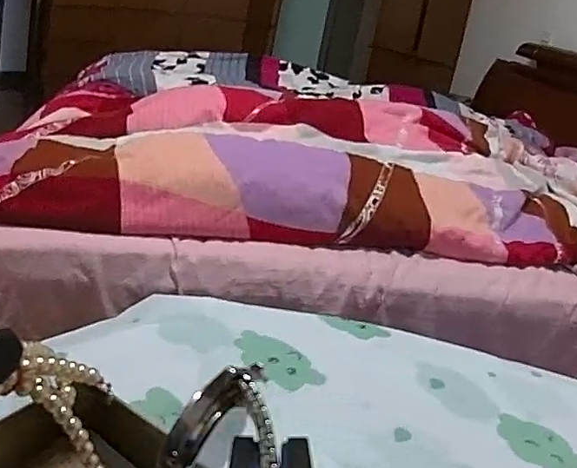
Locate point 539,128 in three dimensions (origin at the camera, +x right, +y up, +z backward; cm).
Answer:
(114.5, 52.0, -223.7)

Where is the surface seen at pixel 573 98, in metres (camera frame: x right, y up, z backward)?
(1.276, 0.653, -2.111)

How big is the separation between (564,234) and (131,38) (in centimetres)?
267.0

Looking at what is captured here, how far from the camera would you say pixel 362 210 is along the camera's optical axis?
944mm

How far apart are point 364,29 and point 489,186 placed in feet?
7.744

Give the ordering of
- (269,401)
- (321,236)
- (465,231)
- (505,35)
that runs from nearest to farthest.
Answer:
(269,401) → (321,236) → (465,231) → (505,35)

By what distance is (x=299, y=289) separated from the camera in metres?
0.858

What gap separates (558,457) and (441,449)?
0.298 feet

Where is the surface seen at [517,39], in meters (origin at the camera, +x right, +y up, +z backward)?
(1.356, 1.203, -2.839)

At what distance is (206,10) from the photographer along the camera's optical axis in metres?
3.016

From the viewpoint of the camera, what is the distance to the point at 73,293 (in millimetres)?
768

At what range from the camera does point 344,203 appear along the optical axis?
935mm

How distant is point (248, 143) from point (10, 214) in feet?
1.397

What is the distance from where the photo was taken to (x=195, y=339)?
35.3 centimetres

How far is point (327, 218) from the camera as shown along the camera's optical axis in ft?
3.017

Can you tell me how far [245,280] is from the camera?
83.4cm

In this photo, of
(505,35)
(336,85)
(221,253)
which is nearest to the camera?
(221,253)

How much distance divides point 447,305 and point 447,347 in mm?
550

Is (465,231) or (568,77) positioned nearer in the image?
(465,231)

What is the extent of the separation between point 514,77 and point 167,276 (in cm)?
242.2

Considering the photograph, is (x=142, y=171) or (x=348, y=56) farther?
(x=348, y=56)

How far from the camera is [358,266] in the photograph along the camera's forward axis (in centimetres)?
90.9
